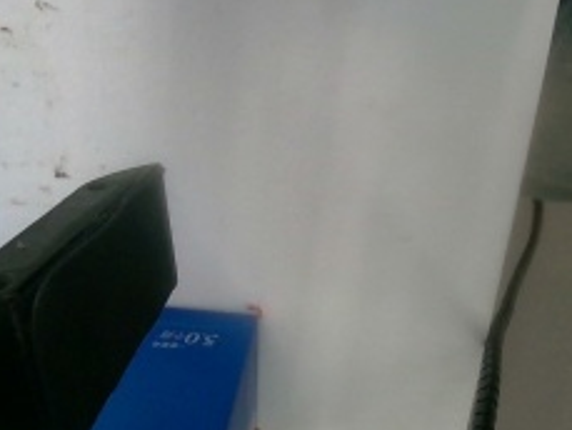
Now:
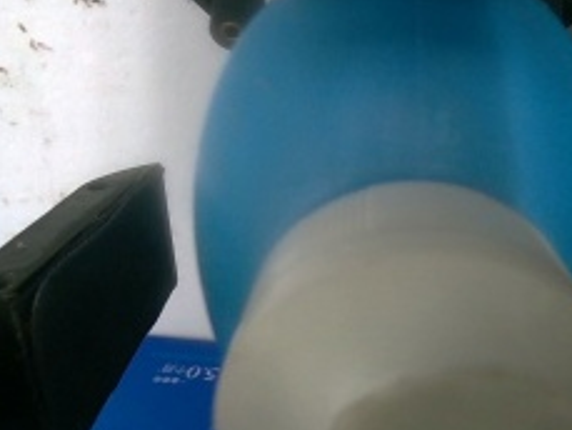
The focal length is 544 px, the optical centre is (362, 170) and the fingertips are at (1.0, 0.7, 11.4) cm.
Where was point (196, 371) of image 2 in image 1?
[194, 337]
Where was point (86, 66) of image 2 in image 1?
[91, 26]
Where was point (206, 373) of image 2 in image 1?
[204, 339]
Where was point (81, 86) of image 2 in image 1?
[85, 47]
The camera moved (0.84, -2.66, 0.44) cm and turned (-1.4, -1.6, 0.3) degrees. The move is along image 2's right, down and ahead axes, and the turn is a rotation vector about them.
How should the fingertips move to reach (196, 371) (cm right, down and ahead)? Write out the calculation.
Same point in image 1: (194, 337)
Lens distortion: small
Without the rotation = (194, 337) rotated by (1.4, 1.6, -0.3) degrees = (212, 322)
Shift in y = 322 - 371 = -49 px
Pixels from centre = 322 - 170 = 152 px
Depth = (focal length * move down - pixels from centre * move ahead) / shift = (544 * (-2.66) - 152 * 0.44) / (-49) = (-1447.04 - 66.88) / (-49) = -1513.92 / (-49) = 30.9 cm
Right of the camera = (x - centre x) * depth / focal length = (196 - 362) * 30.9 / 544 = -9.4 cm
Down from the camera = (y - centre y) * depth / focal length = (371 - 170) * 30.9 / 544 = 11.4 cm
Offset = (right, down, depth) - fingertips = (-9.4, 11.4, 30.9) - (1.0, 0.7, 11.4) = (-10.4, 10.7, 19.5) cm
Between the fingers? no
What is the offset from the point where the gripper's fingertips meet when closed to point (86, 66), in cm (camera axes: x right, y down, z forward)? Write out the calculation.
Same point in image 1: (91, 26)
Lens distortion: small
Without the rotation = (91, 26) rotated by (1.4, 1.6, -0.3) degrees = (107, 15)
Shift in y = 15 - 66 = -51 px
Pixels from centre = 15 - 170 = -155 px
Depth = (focal length * move down - pixels from centre * move ahead) / shift = (544 * (-2.66) - (-155) * 0.44) / (-51) = (-1447.04 - (-68.2)) / (-51) = -1378.84 / (-51) = 27.0 cm
Right of the camera: about -13.8 cm
Down from the camera: about -5.2 cm
Offset = (right, down, depth) - fingertips = (-13.8, -5.2, 27.0) - (1.0, 0.7, 11.4) = (-14.8, -5.9, 15.6) cm
Between the fingers? no
